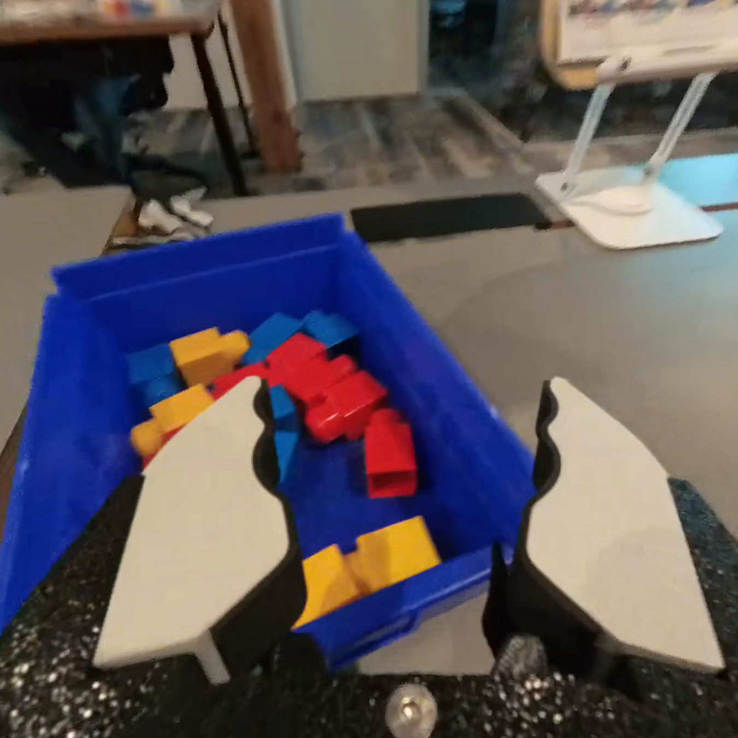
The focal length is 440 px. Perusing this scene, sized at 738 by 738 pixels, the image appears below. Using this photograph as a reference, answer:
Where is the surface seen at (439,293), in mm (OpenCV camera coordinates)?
(78, -77, 466)

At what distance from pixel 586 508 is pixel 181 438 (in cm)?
8.6

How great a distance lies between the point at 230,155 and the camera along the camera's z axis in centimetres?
194.1

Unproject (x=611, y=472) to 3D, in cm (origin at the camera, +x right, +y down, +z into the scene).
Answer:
(5.0, 2.1, 8.4)

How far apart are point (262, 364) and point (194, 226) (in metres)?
0.291

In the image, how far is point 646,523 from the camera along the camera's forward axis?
7.2 centimetres

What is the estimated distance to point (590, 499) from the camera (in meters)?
0.078

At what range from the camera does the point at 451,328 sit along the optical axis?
1.383ft

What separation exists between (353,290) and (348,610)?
9.65 inches

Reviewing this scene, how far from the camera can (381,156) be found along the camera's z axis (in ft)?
8.847

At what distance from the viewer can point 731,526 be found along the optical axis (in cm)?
25.4

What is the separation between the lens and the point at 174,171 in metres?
2.308

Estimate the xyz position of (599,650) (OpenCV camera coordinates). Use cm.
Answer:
(3.3, 4.0, 5.6)

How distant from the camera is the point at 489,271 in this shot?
1.606 feet

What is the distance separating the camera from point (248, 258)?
370 mm
